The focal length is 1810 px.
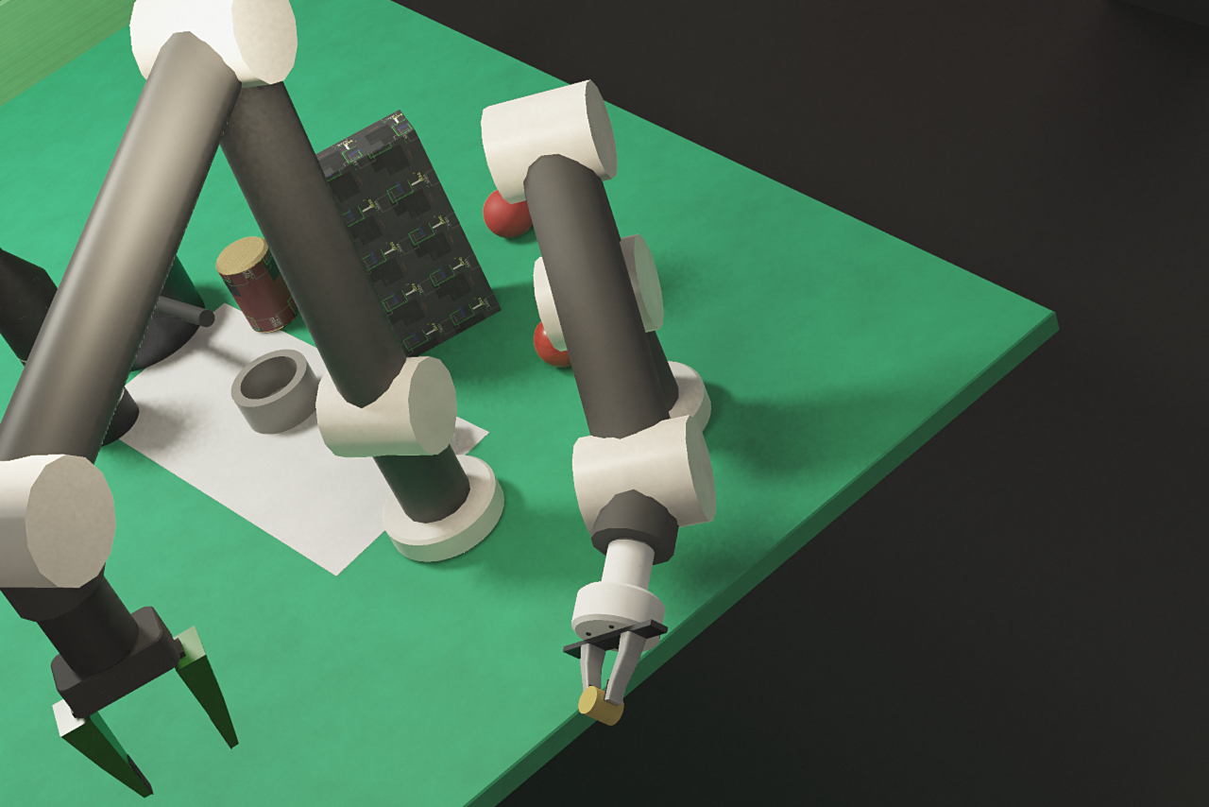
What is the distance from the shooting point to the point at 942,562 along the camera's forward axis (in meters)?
2.652

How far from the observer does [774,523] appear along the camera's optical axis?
1831mm

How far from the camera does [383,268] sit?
2.149m

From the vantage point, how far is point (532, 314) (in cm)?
222.2

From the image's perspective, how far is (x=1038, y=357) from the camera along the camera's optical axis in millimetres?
2895

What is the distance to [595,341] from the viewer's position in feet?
5.574

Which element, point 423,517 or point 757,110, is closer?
point 423,517

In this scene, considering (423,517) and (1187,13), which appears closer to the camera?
(423,517)

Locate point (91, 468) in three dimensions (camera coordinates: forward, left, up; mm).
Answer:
(1392, 395, -50)

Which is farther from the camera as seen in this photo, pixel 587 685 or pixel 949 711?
pixel 949 711

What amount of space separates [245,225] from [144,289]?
1142 mm

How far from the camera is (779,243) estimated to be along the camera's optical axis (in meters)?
2.163

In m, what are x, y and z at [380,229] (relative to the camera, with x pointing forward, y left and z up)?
(2.120, 0.263, 0.204)

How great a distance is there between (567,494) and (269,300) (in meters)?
0.595

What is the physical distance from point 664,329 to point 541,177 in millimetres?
398

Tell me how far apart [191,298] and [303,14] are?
2.616 ft

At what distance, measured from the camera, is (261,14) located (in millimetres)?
1615

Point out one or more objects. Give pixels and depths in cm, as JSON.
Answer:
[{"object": "cylinder", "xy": [599, 706], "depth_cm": 156.6}]
